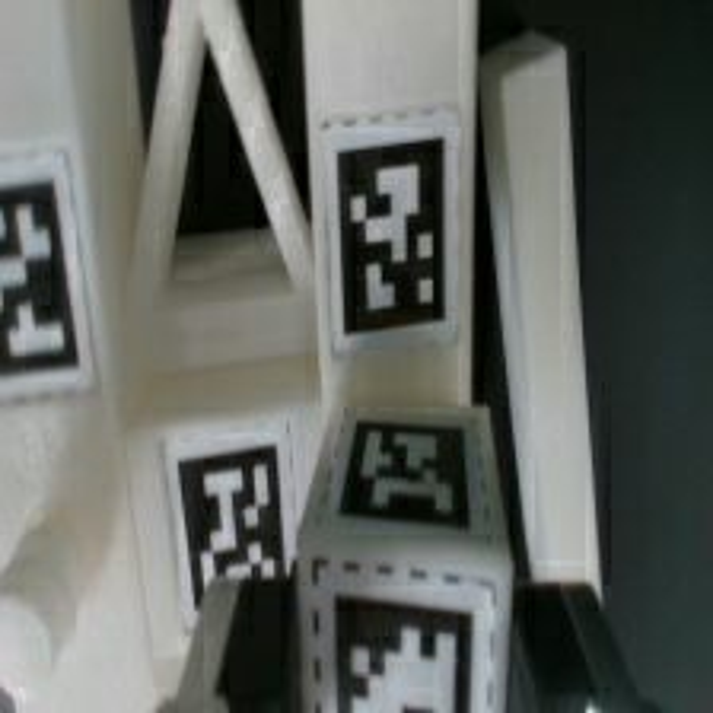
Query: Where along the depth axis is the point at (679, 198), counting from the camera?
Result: approx. 201 mm
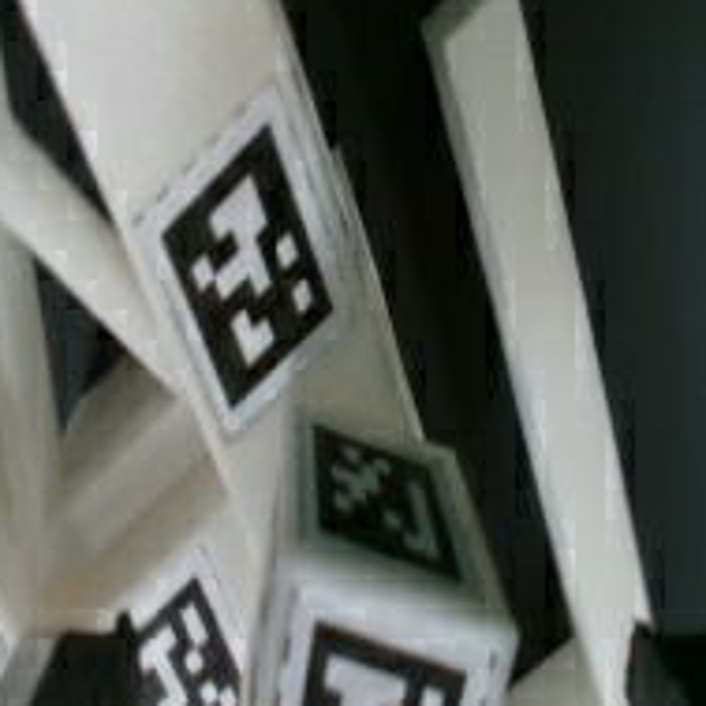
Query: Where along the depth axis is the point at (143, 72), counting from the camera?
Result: approx. 89 mm
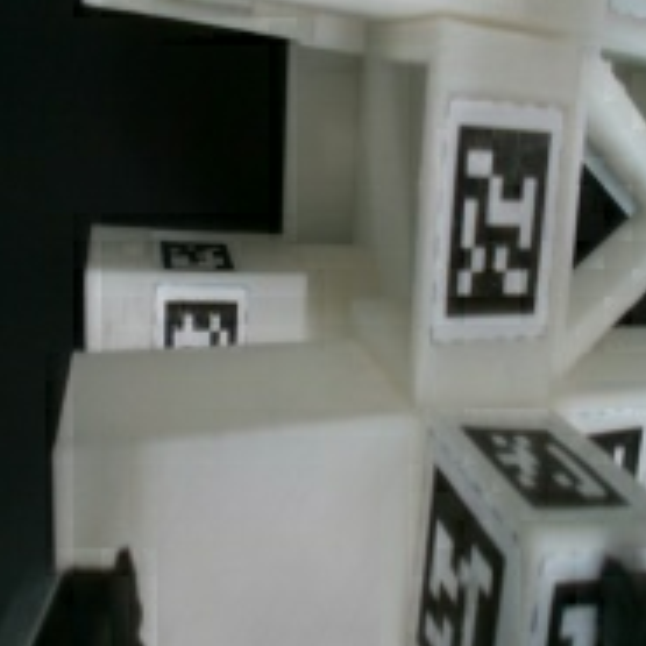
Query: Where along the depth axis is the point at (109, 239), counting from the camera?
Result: approx. 171 mm
